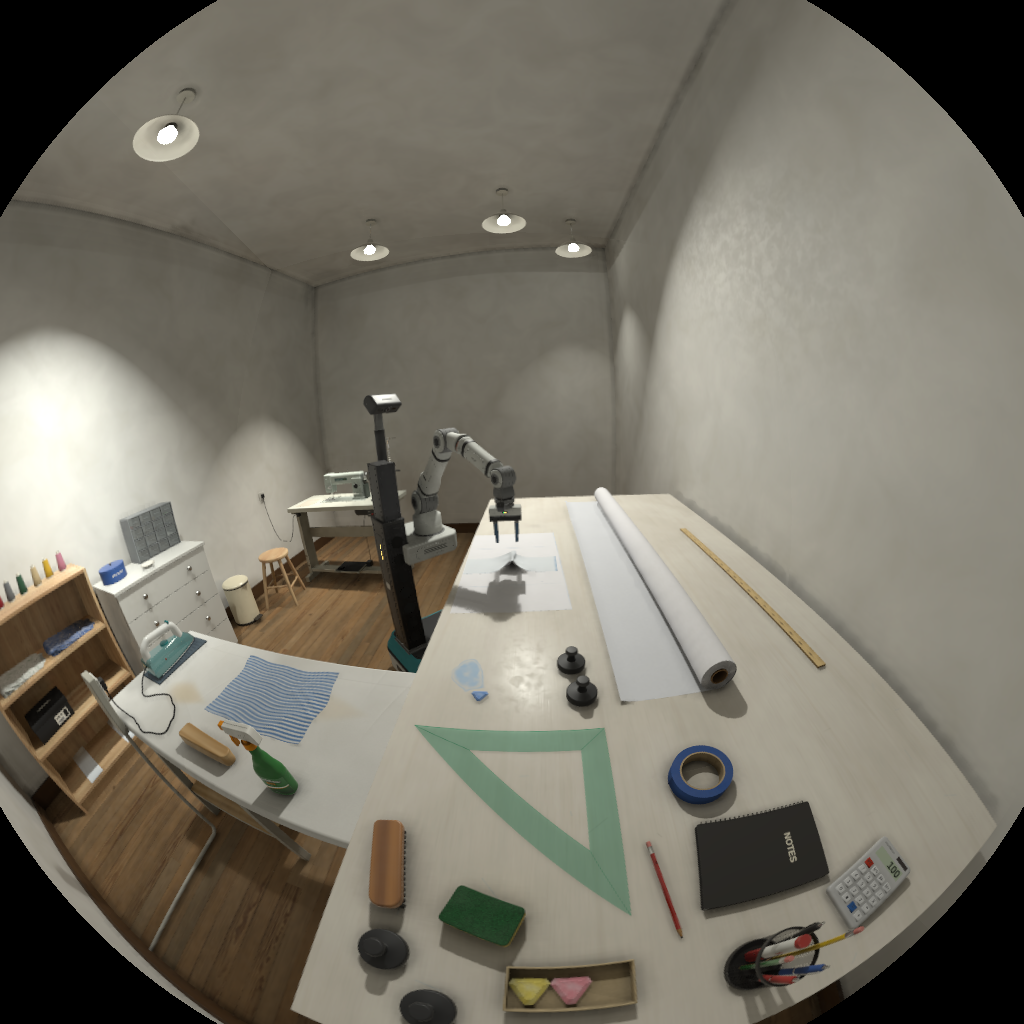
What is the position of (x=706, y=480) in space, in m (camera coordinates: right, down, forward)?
(1.028, -0.167, 1.686)

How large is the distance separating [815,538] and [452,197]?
3.244 meters

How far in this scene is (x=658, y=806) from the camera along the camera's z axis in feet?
1.286

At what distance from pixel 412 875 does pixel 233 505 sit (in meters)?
3.248

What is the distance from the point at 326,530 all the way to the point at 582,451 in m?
2.804

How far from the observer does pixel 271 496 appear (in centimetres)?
303.7

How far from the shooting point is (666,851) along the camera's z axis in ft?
1.019

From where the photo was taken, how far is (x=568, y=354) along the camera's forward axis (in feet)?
11.668

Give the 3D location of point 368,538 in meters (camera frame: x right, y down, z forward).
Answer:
(-1.786, 0.330, 4.179)

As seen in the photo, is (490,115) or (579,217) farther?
(579,217)

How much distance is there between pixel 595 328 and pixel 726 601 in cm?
339.6

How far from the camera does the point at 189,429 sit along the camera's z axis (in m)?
1.928

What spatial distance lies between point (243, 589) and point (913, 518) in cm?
362.9

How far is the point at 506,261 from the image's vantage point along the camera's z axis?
3264mm

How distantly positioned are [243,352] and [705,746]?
13.015ft

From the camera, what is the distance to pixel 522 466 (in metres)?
3.958

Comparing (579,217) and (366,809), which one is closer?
(366,809)

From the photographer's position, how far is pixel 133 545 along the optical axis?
1.314 m

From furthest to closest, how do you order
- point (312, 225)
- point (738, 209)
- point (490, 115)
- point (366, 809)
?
point (312, 225) → point (490, 115) → point (738, 209) → point (366, 809)

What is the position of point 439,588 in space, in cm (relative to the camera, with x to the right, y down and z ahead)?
(-61.5, 64.9, 293.4)

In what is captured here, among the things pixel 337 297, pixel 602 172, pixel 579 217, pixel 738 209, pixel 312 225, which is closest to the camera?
pixel 738 209

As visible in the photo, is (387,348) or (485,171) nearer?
(485,171)

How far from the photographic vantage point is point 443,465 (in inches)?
58.93
